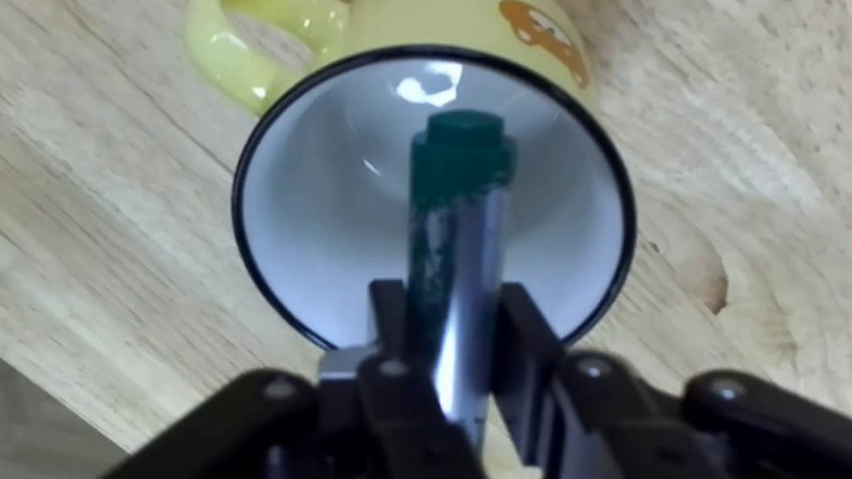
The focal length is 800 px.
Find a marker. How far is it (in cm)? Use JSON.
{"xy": [466, 226], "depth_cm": 14.7}
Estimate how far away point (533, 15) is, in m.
0.202
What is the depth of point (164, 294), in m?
0.342
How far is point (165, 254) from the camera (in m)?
0.328
